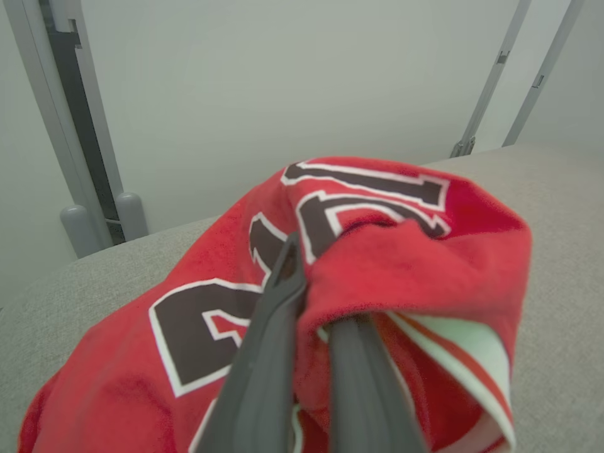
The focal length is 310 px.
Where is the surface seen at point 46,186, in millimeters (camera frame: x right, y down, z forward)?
(-370, -58, 447)

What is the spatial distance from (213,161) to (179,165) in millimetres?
60

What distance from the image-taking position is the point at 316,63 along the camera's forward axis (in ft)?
1.836

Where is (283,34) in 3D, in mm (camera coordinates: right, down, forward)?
(-31, -315, 499)

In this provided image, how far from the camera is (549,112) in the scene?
2.633 feet

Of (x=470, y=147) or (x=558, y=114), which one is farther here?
(x=470, y=147)

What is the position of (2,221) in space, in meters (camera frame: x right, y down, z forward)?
(-0.429, -0.007, 0.437)

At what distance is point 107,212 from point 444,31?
0.790 m

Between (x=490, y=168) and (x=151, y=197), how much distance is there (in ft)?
1.878

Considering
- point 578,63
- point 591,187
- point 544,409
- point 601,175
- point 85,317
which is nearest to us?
point 544,409

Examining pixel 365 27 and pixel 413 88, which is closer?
pixel 365 27

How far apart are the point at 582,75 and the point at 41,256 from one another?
1.225 metres

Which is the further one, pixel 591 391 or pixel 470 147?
pixel 470 147

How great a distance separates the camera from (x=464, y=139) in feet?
3.246

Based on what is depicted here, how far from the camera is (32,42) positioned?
0.355m

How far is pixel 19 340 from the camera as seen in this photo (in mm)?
222

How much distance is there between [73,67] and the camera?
0.389 m

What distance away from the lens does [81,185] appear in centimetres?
47.5

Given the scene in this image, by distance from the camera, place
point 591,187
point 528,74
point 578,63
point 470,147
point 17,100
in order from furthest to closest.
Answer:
point 470,147, point 528,74, point 578,63, point 591,187, point 17,100

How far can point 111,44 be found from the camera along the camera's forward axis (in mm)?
396

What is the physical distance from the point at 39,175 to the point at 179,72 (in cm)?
24.6

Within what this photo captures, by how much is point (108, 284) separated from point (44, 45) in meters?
0.323

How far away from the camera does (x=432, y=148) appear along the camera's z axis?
0.932 metres
